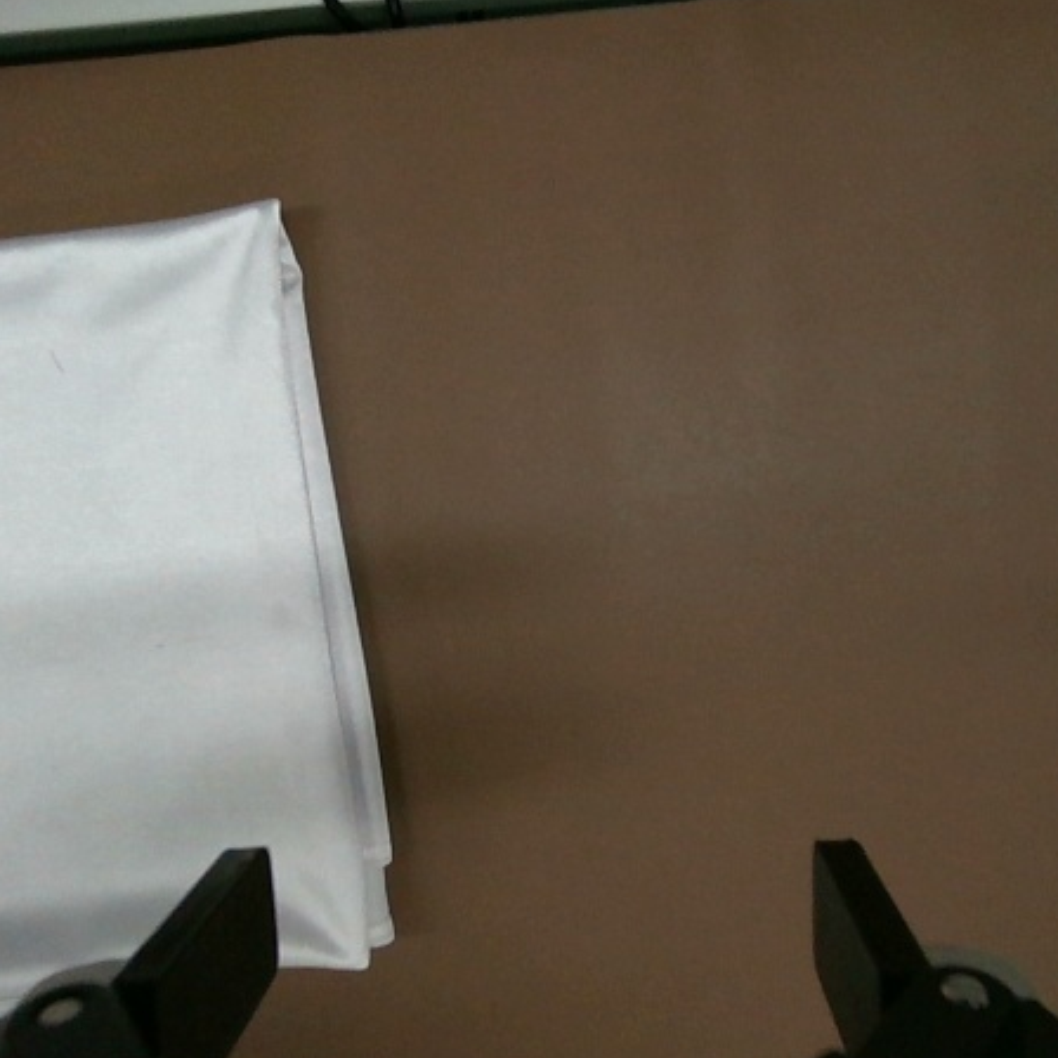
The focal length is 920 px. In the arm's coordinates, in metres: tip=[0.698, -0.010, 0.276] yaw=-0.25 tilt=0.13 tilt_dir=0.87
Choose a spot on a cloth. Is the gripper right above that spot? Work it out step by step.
Cloth: pixel (107, 671)
Spot straight below the gripper: (547, 649)
Gap right in the image ~ -0.204 m
Gap up in the image ~ -0.006 m
Image right, in the arm's axes = (cos(yaw), sin(yaw)) = (cos(-0.25), sin(-0.25)) = (0.969, -0.247)
Image up, in the arm's axes = (-sin(yaw), cos(yaw)) = (0.247, 0.969)
Move = gap right * image right + gap up * image up = -0.204 * (0.969, -0.247) + (-0.006) * (0.247, 0.969) = (-0.199, 0.045) m
New position = tip + move = (0.698, -0.010) + (-0.199, 0.045) = (0.499, 0.035) m
Distance to move = sqrt((-0.199)**2 + 0.045**2) = 0.204 m
Lined up (within 0.02 m)? 0.204 >= 0.02, so no
